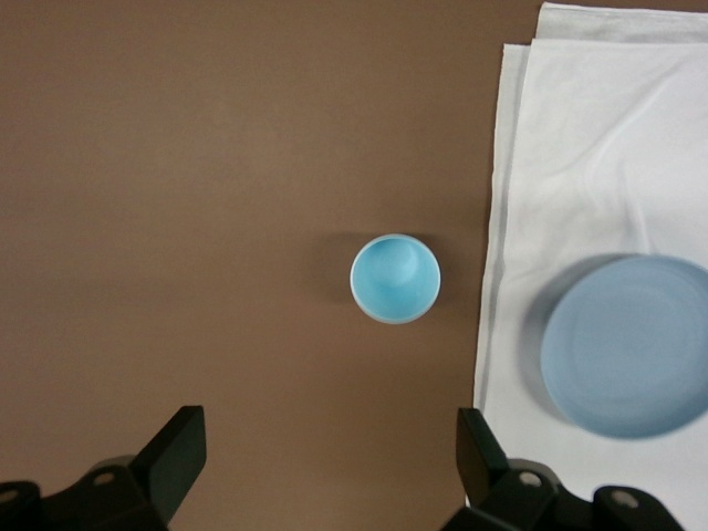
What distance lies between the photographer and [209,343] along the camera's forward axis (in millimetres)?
470

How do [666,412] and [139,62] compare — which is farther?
[666,412]

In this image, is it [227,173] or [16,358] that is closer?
[227,173]

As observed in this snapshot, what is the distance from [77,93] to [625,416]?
2.150ft

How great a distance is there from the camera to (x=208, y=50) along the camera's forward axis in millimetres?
411

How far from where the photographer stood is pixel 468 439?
13.3 cm

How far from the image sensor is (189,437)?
13.8 centimetres

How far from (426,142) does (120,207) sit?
1.057ft

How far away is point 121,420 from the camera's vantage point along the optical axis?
0.492 m

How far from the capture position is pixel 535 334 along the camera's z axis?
1.477ft

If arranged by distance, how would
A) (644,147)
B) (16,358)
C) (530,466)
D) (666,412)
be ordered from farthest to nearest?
(16,358) → (666,412) → (644,147) → (530,466)

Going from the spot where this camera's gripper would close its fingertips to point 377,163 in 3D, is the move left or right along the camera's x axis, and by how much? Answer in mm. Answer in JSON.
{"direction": "right", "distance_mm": 30}

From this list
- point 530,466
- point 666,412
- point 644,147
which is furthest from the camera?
point 666,412

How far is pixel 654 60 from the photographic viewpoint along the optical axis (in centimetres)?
39.4

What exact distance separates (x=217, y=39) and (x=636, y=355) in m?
0.529

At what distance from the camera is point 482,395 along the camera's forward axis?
0.466 m

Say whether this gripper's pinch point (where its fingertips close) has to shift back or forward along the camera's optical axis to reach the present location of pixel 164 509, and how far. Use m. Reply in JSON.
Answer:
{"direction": "back", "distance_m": 0.042}

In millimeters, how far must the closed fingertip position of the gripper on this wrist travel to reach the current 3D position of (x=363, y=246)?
292

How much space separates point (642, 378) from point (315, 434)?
35.6cm

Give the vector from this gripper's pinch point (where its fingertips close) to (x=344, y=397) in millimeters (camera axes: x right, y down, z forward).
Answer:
(-4, 79, 311)

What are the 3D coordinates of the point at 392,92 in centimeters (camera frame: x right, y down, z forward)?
(3.3, -17.1, 41.2)

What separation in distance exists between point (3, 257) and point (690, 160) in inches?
28.02

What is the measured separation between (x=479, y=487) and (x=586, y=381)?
1.288ft

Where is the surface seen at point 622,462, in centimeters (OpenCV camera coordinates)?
(29.5, 21.5, 47.3)

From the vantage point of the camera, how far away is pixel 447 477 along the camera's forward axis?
0.487 metres

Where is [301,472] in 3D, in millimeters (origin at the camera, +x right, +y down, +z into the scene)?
(-65, 235, 495)
